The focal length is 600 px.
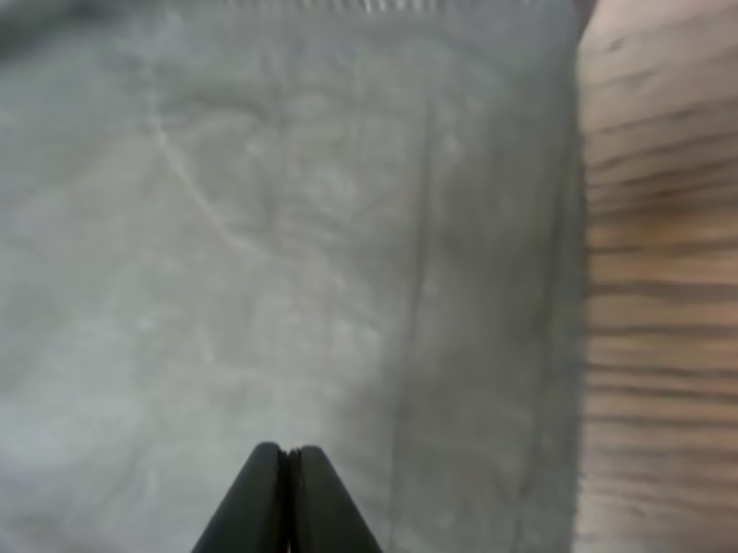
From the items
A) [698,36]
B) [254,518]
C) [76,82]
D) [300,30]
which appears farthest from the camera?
[76,82]

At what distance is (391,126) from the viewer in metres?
0.143

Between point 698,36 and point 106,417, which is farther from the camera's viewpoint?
point 106,417

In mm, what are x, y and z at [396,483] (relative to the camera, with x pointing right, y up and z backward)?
(7, -55, -163)

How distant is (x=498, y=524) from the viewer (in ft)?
0.516

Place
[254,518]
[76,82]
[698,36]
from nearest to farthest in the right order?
[254,518] < [698,36] < [76,82]

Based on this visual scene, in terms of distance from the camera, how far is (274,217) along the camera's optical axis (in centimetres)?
15.7

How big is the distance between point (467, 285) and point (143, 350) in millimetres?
100

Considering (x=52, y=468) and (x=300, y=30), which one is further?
(x=52, y=468)

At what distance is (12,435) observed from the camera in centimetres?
20.4

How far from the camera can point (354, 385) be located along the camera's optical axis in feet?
0.526

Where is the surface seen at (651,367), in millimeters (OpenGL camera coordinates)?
(60, -19, -139)

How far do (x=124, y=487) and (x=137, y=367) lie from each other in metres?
0.044

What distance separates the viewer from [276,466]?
0.082m

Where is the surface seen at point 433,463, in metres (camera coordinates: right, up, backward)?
(0.016, -0.048, -0.159)

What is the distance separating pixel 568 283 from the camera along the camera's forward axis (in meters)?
0.140

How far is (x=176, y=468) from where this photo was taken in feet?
0.602

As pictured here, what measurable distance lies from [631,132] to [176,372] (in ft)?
0.441

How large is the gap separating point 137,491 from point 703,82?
189 millimetres

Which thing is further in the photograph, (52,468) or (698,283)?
(52,468)

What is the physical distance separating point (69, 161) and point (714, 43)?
0.166m

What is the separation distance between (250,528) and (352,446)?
0.102 m

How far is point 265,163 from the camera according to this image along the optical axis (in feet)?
0.507
